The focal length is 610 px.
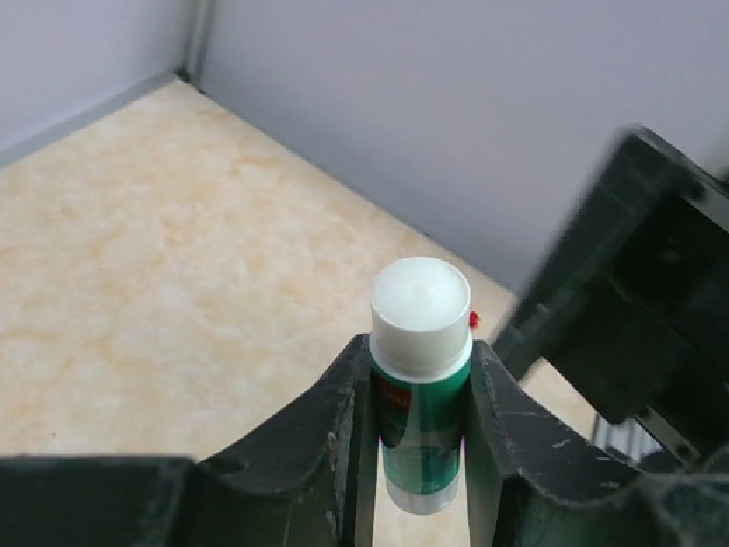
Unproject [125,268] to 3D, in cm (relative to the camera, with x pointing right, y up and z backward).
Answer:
(-24.0, 0.5, -63.5)

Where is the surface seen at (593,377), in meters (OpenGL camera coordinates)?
(0.084, -0.038, -0.215)

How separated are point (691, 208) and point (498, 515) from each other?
0.141 meters

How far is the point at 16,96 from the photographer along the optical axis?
0.665 metres

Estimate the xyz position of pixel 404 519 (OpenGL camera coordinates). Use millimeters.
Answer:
(38, -230, -563)

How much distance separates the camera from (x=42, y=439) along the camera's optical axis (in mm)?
506

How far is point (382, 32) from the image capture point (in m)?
0.759

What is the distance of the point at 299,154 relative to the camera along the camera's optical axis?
87.8 cm

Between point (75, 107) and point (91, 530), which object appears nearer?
point (91, 530)

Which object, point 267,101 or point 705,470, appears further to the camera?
point 267,101

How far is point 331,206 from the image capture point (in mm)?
801

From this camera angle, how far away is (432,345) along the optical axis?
10.7 cm

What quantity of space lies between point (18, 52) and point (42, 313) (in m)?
0.269

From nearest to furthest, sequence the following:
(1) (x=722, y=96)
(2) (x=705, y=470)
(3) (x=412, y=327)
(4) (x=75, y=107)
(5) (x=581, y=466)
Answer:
(5) (x=581, y=466) → (3) (x=412, y=327) → (2) (x=705, y=470) → (1) (x=722, y=96) → (4) (x=75, y=107)

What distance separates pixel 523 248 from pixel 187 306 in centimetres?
45.9

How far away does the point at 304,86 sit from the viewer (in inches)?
33.51

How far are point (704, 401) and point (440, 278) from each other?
0.404 feet

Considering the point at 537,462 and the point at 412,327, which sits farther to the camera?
the point at 412,327

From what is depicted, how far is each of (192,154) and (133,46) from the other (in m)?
0.157

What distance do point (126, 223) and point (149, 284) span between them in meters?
0.084

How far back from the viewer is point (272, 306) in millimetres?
667

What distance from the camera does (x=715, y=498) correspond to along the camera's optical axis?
1.24 inches

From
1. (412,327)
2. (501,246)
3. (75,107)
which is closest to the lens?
(412,327)
